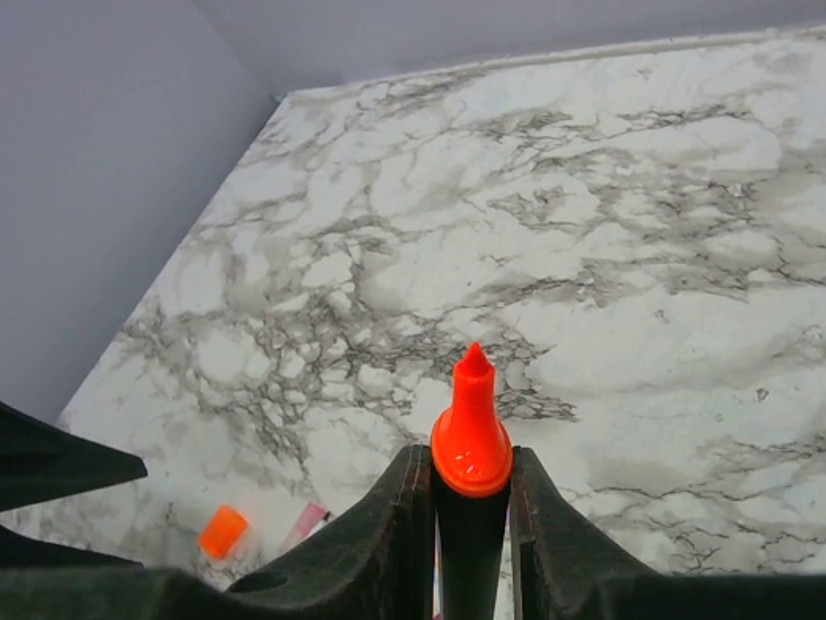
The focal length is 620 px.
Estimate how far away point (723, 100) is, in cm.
44.9
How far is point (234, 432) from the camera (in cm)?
50.4
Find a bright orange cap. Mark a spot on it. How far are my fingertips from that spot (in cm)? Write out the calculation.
Where the fingertips would meet: at (472, 463), depth ≈ 14.9 cm
Bright orange cap: at (227, 527), depth ≈ 44.2 cm
Forward = object depth - fingertip depth = 44.2 - 14.9 = 29.3 cm
Right of the fingertips ≈ -18.8 cm
Down from the fingertips ≈ 8.5 cm
Straight-line distance = √(forward² + right² + down²) = √(29.3² + (-18.8)² + 8.5²) = 35.8 cm
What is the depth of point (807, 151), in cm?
39.6
